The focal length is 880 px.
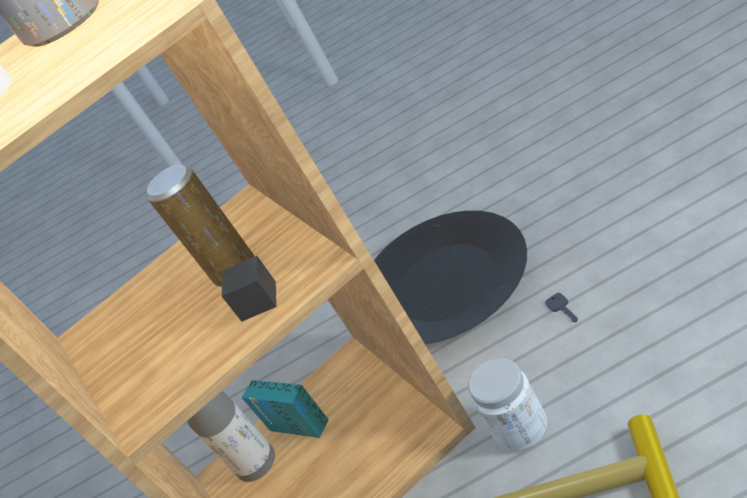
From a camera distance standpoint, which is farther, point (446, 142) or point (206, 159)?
point (206, 159)

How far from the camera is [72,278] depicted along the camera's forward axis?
1.74 metres

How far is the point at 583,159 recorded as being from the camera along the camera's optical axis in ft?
4.35

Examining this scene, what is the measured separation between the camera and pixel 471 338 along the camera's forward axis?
1.16 meters

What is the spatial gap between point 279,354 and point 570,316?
44.3 centimetres

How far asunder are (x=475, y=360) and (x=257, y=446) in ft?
0.98

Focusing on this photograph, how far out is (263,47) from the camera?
216.5 cm

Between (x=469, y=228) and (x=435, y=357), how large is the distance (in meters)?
0.23

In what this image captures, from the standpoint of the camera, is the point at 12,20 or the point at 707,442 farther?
the point at 707,442

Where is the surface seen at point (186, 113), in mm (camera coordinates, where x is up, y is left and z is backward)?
(320, 444, -2077)

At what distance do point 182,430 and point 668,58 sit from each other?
95.9 centimetres

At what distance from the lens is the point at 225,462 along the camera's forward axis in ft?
3.64

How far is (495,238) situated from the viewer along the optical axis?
126.7 centimetres

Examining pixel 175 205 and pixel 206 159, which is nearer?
pixel 175 205

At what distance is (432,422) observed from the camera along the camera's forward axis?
1.07 meters

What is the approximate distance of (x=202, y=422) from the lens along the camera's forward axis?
1057 mm

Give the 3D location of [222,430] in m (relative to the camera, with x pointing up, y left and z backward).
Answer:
(-0.222, 0.184, -1.068)
